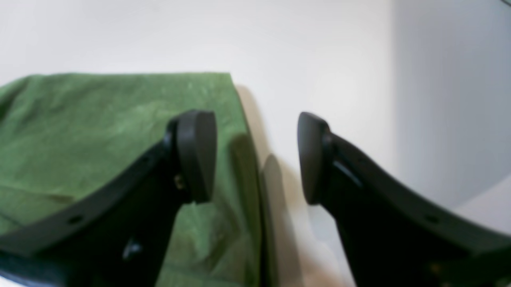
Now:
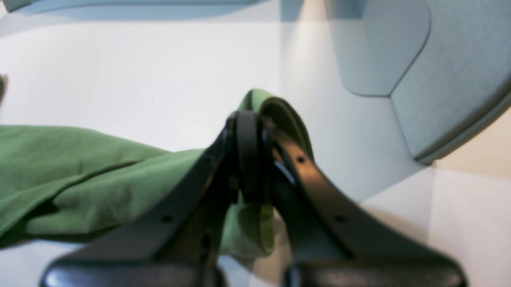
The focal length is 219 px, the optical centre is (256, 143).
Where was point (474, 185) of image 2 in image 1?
out of view
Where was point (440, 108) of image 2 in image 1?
out of view
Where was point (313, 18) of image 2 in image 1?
out of view
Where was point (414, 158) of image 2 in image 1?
out of view
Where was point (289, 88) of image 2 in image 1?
out of view
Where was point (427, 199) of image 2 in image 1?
out of view
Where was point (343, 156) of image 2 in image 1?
[492, 81]
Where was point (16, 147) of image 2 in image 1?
out of view
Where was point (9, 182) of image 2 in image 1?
out of view
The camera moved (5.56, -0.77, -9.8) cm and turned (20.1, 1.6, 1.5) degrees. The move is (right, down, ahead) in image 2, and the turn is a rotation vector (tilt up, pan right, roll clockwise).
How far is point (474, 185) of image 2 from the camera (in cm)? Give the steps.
In image 1: out of view, so can't triangulate
Depth by eye ≈ 23.6 cm
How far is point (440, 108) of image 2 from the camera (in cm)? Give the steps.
In image 1: out of view, so can't triangulate
Depth by eye ≈ 20.6 cm
